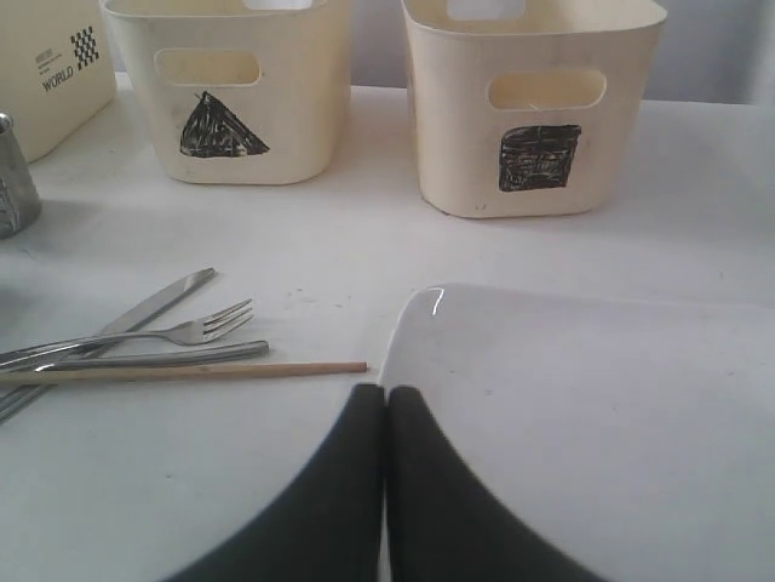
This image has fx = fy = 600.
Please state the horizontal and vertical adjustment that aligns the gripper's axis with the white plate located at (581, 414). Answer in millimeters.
110 mm right, 117 mm down
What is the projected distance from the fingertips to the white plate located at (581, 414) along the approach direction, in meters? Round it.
approximately 0.18 m
